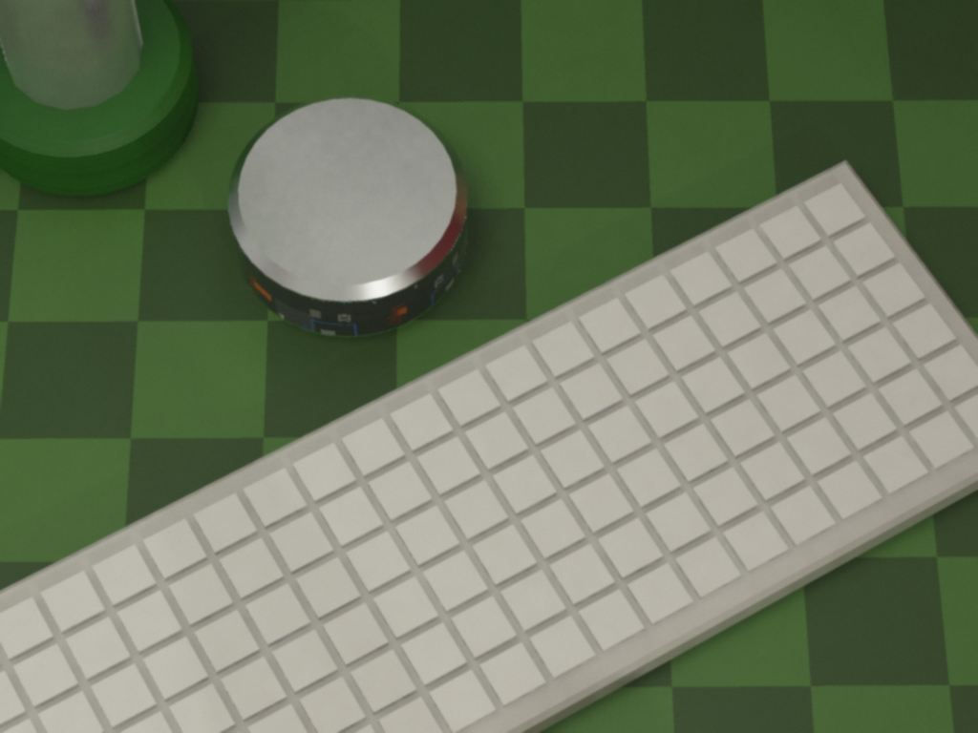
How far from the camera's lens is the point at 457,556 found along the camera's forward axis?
84.9 cm

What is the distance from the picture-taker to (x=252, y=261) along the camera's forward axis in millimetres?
883

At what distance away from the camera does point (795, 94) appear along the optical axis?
0.954m

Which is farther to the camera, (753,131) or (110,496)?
(753,131)

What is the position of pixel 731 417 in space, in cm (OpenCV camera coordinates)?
(8.4, 1.8, 87.3)

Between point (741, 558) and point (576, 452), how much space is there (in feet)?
0.221

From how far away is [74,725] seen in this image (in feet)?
2.693

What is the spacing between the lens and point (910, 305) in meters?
0.895

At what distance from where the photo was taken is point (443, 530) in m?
0.853

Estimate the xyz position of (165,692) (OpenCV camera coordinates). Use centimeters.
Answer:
(-10.6, 10.7, 82.6)

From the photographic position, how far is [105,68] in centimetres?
89.3

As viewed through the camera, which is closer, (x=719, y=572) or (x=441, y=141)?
(x=719, y=572)

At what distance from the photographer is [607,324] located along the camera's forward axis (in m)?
0.890

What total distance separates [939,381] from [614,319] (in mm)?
115

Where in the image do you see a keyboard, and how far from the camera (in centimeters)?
[534, 503], 85.8 centimeters

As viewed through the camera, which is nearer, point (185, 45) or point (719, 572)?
point (719, 572)

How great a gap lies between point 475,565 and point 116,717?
12.9 cm
